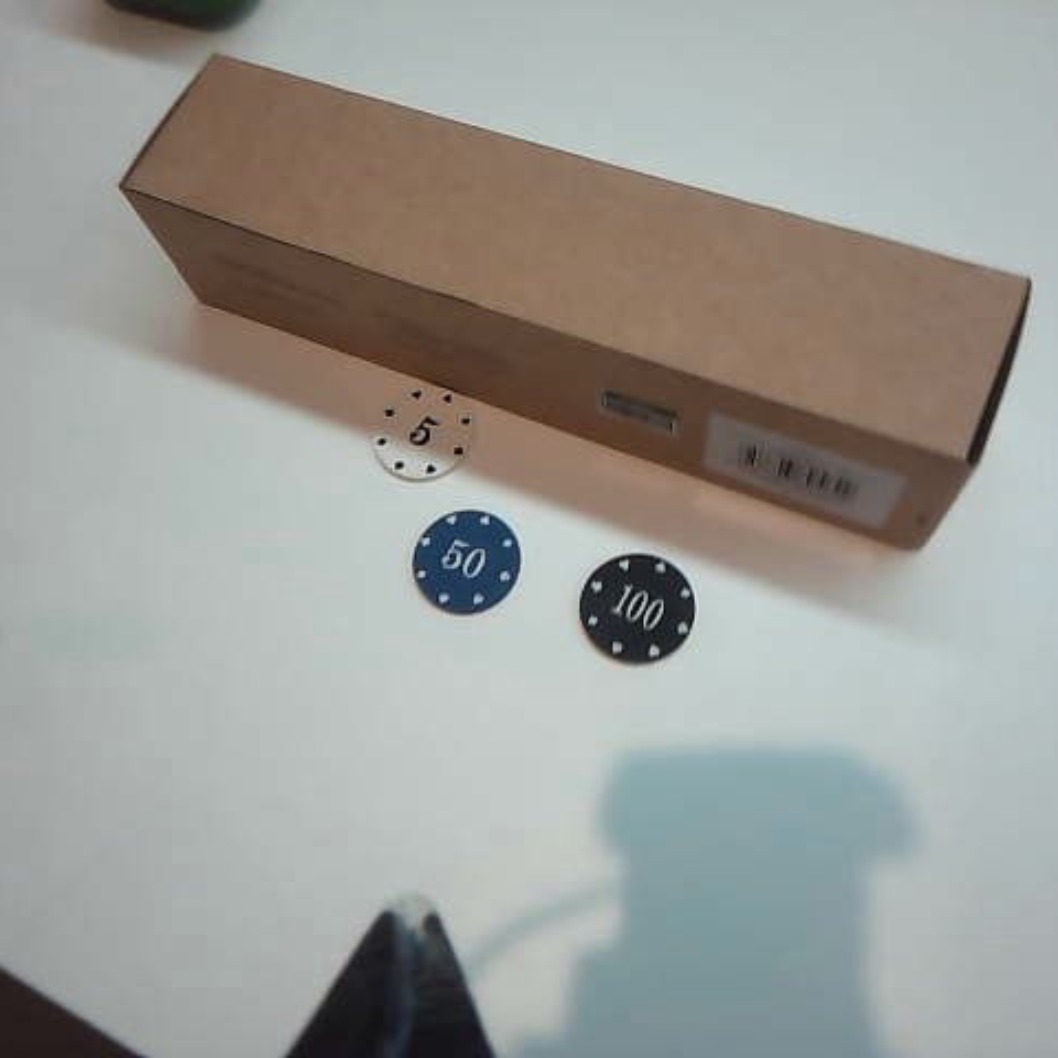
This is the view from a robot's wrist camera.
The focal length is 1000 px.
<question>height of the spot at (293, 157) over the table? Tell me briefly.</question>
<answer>Its height is 67 mm.</answer>
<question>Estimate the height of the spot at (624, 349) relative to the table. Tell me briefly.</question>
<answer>It's 66 mm up.</answer>
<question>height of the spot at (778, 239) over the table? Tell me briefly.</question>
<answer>It's 66 mm up.</answer>
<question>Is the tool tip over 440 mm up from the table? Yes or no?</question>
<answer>no</answer>
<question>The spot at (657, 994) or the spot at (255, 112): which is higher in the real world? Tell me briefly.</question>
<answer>It's the spot at (255, 112).</answer>
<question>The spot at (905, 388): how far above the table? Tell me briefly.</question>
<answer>It's 66 mm up.</answer>
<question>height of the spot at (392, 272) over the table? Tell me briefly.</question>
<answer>Its height is 66 mm.</answer>
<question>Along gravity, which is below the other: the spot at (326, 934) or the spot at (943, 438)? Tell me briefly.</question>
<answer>It's the spot at (326, 934).</answer>
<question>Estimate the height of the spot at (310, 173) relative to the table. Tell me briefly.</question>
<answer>It's 67 mm up.</answer>
